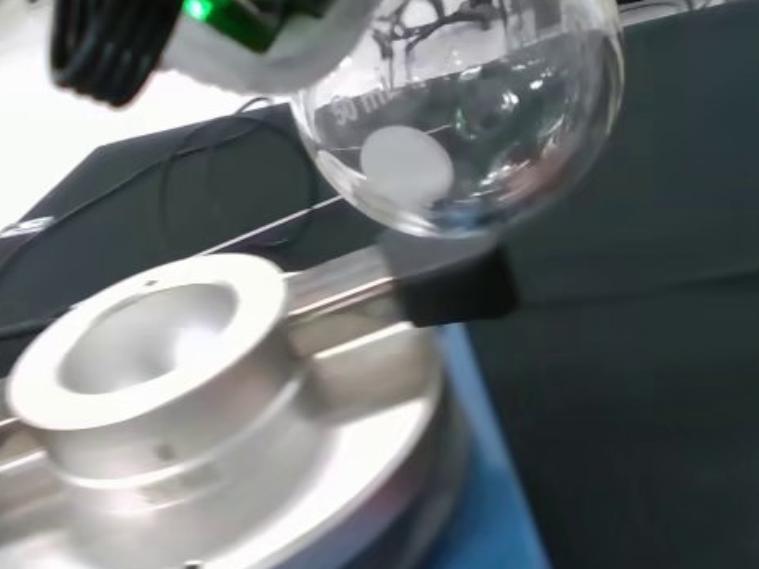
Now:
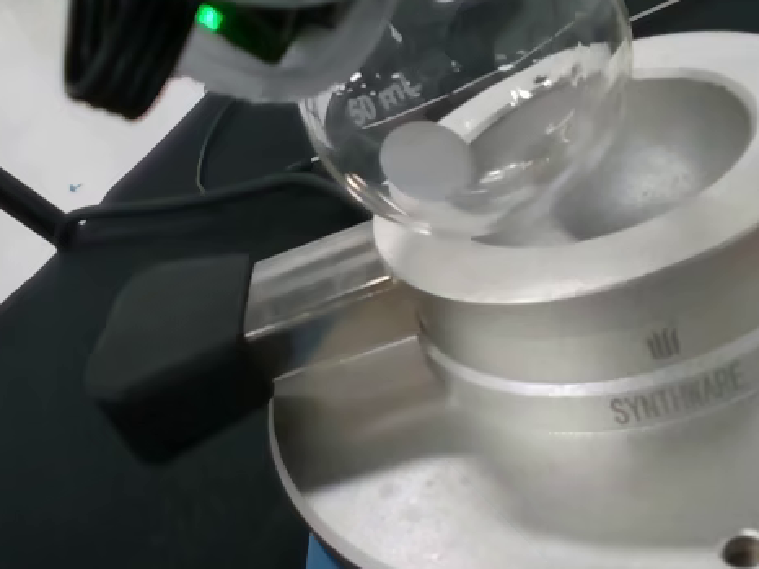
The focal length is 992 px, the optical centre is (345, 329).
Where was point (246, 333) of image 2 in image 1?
out of view
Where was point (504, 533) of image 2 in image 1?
out of view
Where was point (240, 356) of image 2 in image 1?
out of view
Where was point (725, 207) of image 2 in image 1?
[200, 369]
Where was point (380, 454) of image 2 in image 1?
[10, 532]
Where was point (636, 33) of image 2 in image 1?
[338, 207]
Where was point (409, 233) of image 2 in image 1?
[32, 383]
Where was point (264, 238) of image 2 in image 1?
hidden
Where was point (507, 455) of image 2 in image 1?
[86, 527]
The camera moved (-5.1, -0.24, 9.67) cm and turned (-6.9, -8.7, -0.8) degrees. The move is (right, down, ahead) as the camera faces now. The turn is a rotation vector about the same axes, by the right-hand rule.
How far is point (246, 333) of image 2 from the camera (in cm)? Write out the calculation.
In image 1: out of view, so can't triangulate
Estimated depth ≈ 17.4 cm
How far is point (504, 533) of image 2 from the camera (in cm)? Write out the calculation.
In image 1: out of view, so can't triangulate
Estimated depth ≈ 14.6 cm
